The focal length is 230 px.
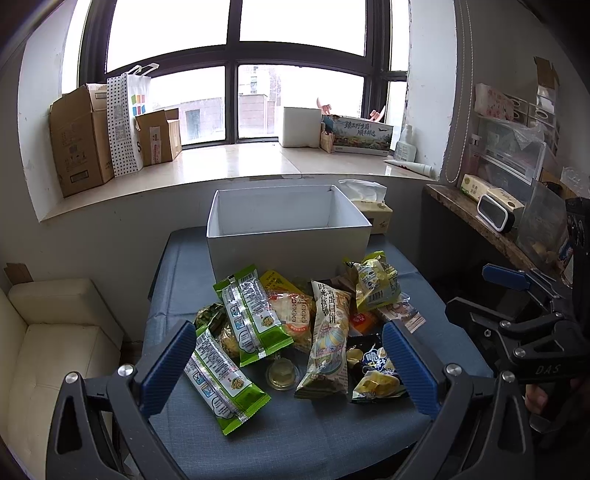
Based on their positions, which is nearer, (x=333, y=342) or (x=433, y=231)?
(x=333, y=342)

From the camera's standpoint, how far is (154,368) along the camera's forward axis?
0.226ft

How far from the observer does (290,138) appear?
850 millimetres

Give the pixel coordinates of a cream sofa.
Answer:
(48, 343)

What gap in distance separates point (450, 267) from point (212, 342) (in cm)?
128.6

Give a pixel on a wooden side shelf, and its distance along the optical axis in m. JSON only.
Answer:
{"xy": [479, 225], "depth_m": 0.480}

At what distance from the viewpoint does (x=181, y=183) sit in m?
0.514

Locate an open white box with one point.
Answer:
(288,225)

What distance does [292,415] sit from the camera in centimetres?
23.9

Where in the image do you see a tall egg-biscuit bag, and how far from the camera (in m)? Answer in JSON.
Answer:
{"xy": [328, 339], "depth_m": 0.276}

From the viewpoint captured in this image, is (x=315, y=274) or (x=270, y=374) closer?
(x=270, y=374)

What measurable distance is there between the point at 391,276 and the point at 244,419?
0.973ft

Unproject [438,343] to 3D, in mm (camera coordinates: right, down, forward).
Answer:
(261, 154, 318)

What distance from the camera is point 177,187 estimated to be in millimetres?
510

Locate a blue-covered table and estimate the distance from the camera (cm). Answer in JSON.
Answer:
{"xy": [332, 435], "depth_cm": 21.5}

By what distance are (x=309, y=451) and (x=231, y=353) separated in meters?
0.174

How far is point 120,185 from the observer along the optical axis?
540mm

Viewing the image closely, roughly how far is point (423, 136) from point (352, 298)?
76.7 cm

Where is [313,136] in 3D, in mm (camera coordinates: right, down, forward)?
(95, -504, 859)

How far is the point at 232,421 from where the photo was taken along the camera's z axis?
0.218 meters

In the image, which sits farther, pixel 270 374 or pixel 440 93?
pixel 440 93

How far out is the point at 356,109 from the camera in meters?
1.007
